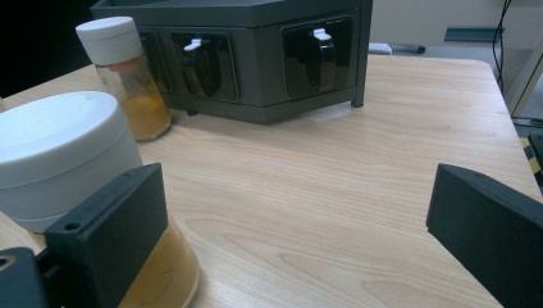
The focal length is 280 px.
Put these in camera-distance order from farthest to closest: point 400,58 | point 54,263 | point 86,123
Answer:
point 400,58 → point 86,123 → point 54,263

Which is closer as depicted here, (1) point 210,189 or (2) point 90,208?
(2) point 90,208

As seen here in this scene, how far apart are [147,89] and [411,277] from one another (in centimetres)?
35.0

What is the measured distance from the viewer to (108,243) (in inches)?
2.47

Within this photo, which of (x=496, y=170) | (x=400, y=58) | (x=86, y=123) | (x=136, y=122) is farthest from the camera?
(x=400, y=58)

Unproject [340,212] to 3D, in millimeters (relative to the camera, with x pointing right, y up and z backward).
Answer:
(63, -53, -254)

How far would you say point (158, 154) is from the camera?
35.6cm

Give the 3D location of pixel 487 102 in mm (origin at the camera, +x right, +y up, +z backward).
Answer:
(301, 72, -384)

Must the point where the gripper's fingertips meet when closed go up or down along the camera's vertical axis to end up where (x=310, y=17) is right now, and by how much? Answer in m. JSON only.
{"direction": "up", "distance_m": 0.160}

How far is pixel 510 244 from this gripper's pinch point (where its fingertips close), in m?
0.069

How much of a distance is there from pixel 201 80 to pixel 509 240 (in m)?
0.341

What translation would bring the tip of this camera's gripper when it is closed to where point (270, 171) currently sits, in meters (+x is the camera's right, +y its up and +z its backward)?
(-0.009, -0.013, -0.197)

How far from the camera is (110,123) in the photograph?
0.394ft

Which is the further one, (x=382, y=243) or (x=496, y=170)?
(x=496, y=170)

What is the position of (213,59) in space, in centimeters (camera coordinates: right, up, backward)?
(-7.1, 11.6, -34.1)

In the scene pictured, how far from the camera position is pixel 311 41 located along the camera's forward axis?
320 millimetres

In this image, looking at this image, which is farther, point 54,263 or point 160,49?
point 160,49

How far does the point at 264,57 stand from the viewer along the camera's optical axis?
32.2 cm

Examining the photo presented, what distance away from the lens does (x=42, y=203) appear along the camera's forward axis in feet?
0.364

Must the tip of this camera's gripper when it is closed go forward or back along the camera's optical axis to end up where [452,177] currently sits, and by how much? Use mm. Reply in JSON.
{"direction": "back", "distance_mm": 29}

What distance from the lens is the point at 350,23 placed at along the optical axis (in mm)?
324

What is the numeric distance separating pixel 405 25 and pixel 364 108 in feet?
4.040

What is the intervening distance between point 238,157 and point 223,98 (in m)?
0.094

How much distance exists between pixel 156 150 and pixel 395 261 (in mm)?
300

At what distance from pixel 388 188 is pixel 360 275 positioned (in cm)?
10.1

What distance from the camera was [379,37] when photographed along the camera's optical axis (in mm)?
1452

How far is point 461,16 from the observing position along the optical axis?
4.079ft
